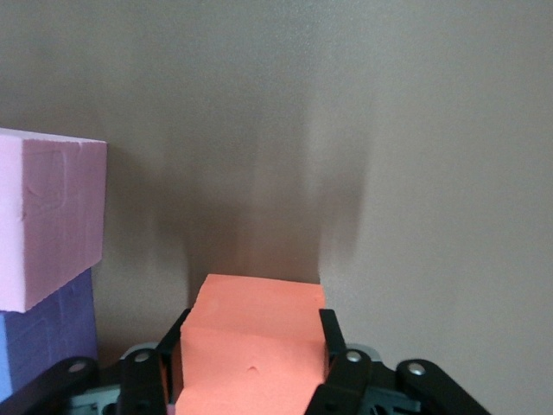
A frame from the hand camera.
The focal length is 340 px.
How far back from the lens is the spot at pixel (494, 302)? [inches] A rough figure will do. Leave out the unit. 7
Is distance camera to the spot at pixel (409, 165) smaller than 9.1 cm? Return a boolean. false
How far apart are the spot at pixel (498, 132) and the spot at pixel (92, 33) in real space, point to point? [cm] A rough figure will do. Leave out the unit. 21
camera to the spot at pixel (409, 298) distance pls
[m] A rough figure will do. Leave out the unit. 0.19
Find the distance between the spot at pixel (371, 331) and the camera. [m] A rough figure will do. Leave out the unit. 0.19
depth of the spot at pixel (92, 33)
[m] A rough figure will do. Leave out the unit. 0.16
